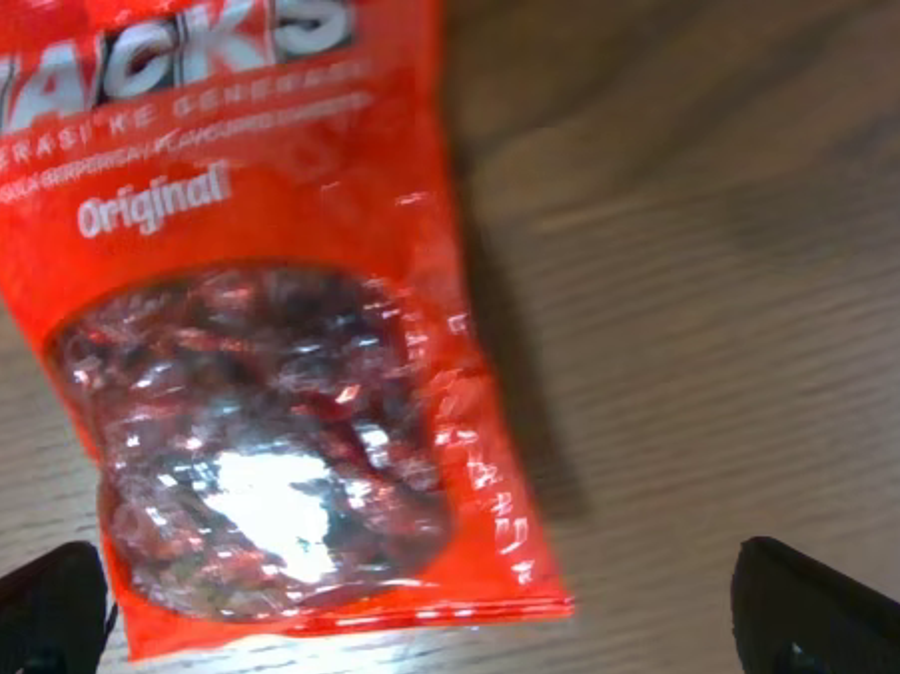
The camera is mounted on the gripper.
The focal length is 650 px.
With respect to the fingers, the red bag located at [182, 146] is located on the left.
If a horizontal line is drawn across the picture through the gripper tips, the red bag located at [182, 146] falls above it.
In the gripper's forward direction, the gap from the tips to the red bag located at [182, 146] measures 2 in.
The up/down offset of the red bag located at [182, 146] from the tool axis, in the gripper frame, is 2 in up.
